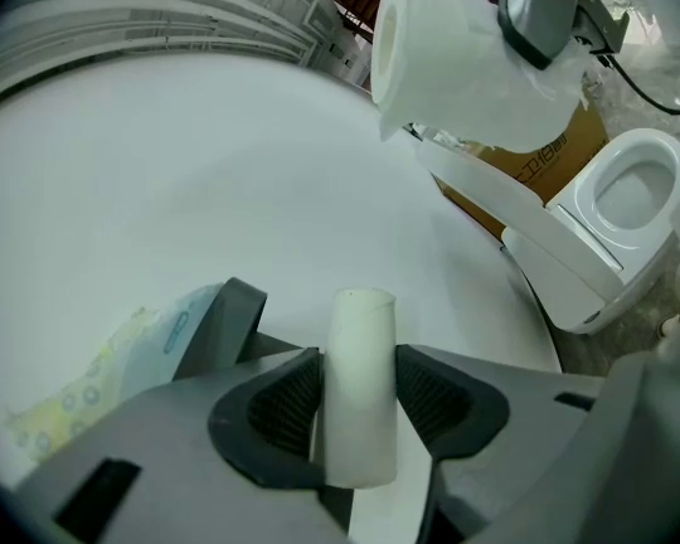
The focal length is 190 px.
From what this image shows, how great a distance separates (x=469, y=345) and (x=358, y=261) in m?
0.244

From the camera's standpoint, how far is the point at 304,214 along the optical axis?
0.891 ft

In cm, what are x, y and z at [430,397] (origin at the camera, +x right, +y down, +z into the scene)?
(3.5, 5.1, 6.5)

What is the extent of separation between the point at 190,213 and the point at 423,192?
661 mm

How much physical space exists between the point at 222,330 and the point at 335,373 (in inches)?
2.36

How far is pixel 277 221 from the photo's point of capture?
243mm

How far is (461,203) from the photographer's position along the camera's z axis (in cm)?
71.7

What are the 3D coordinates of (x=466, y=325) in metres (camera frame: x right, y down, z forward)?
(0.230, 0.104, 0.304)

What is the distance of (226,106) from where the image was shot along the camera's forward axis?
357 mm

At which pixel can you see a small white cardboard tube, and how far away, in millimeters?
[364, 351], 97 millimeters

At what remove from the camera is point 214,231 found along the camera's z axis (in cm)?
19.4

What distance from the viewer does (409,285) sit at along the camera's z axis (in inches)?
11.47

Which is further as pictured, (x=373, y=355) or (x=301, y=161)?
(x=301, y=161)

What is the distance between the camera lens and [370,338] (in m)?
0.098

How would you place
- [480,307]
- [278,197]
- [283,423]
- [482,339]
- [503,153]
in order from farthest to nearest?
[503,153] > [480,307] > [482,339] > [278,197] > [283,423]

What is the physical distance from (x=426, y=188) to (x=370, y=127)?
537 mm

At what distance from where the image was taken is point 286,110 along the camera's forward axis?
493 millimetres

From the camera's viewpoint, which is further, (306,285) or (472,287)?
(472,287)
